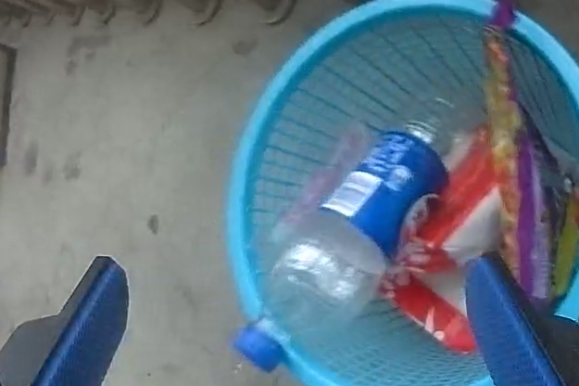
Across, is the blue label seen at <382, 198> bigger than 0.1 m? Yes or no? No.
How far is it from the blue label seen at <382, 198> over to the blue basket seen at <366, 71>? 0.092 m.
